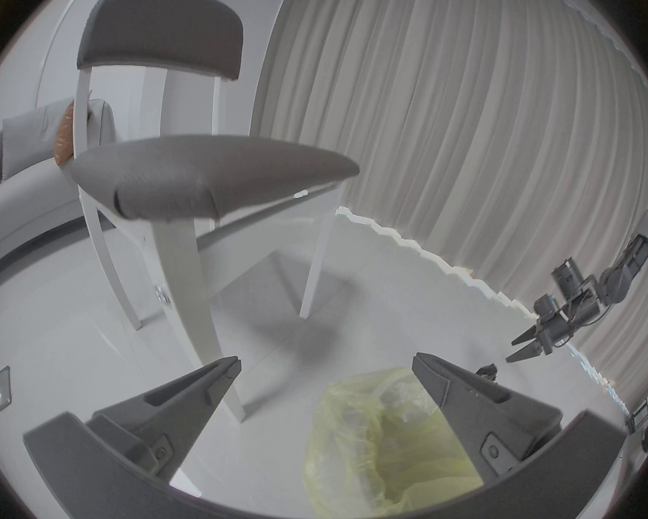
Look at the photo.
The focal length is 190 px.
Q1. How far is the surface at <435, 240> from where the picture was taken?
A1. 120.1 cm

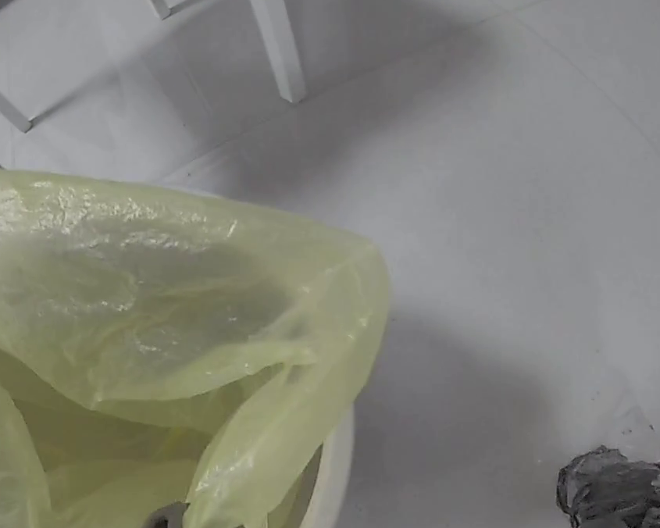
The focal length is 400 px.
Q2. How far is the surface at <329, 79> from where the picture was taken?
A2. 53.0 cm

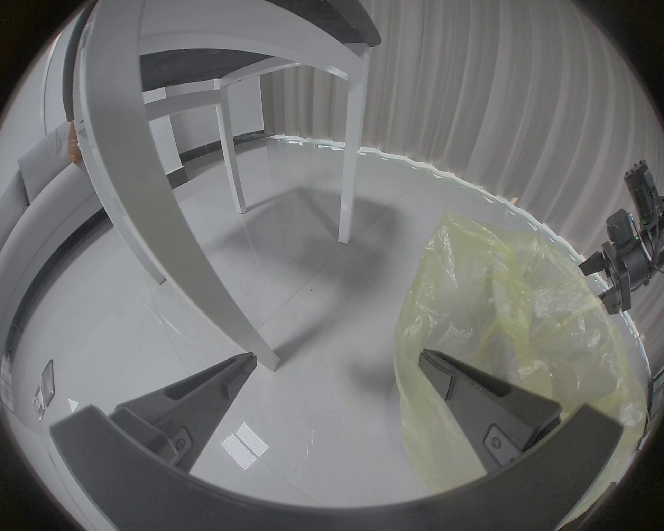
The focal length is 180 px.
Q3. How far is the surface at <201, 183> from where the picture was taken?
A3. 76.7 cm

